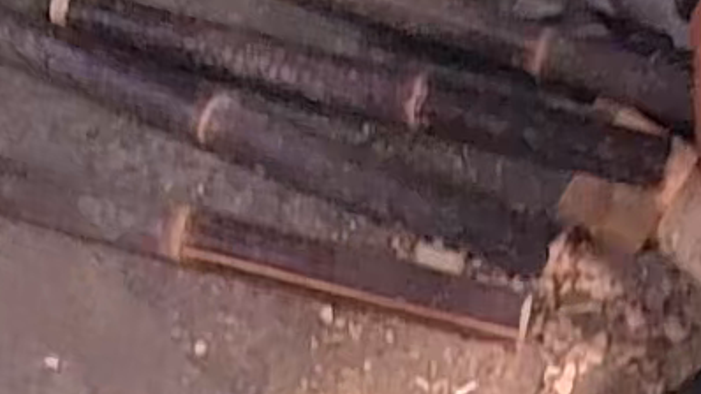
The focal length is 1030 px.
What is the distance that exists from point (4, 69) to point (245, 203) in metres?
0.35

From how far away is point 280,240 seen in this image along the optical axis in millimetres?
1119

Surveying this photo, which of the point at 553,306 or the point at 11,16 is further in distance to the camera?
the point at 11,16

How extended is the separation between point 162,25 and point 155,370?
43.1cm

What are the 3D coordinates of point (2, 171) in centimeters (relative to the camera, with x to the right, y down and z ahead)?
(-39.5, -2.9, 119.0)

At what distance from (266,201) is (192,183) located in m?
0.09

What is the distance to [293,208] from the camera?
1241mm

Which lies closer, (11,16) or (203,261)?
(203,261)

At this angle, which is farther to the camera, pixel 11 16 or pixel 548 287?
pixel 11 16

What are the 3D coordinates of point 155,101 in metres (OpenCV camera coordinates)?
(-0.236, -0.116, 1.267)

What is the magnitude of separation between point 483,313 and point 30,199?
530 mm

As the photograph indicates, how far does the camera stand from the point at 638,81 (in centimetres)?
127.2

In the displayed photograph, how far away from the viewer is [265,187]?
1259 millimetres

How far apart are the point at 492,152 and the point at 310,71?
0.778ft

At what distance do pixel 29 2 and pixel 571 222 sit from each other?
74.5cm

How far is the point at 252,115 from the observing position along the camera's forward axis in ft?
3.91

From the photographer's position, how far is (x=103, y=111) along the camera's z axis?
1.28m

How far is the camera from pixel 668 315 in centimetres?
117.1

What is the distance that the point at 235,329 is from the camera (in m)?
1.15

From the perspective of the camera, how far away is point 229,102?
1217 mm

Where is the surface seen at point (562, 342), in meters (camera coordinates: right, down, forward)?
(0.237, 0.162, 1.144)
